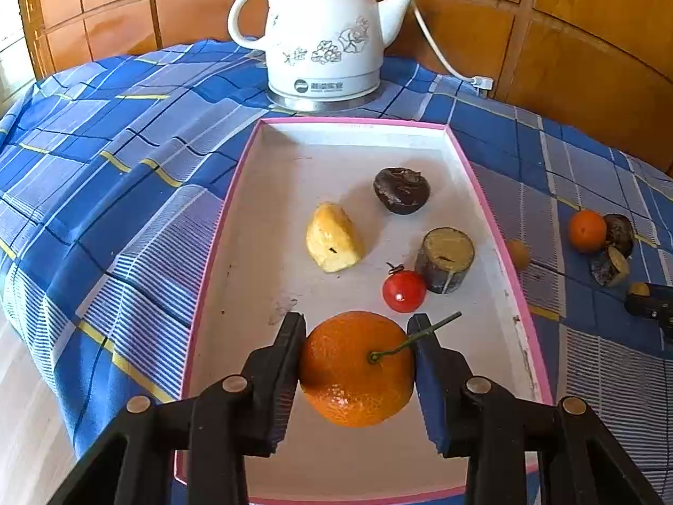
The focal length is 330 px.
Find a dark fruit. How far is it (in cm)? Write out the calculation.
Location: (401, 190)
Endpoints: (384, 169), (419, 209)
Apparent size = sqrt((419 - 384)^2 + (209 - 169)^2) = 53 px
Real size ≈ 4.1 cm
Distance from the camera = focal length * real size / apparent size = 330 * 4.1 / 53 = 25.5 cm
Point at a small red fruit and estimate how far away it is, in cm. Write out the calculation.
Location: (403, 292)
Endpoints: (382, 284), (426, 294)
Apparent size = sqrt((426 - 382)^2 + (294 - 284)^2) = 45 px
Real size ≈ 2.6 cm
Distance from the camera = focal length * real size / apparent size = 330 * 2.6 / 45 = 19.1 cm
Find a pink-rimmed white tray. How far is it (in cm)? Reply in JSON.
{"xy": [451, 192], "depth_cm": 27.8}
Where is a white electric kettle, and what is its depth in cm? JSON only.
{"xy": [323, 34], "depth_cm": 30.5}
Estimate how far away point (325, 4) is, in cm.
29.1
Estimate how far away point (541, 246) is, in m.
0.26
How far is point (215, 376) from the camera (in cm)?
16.3
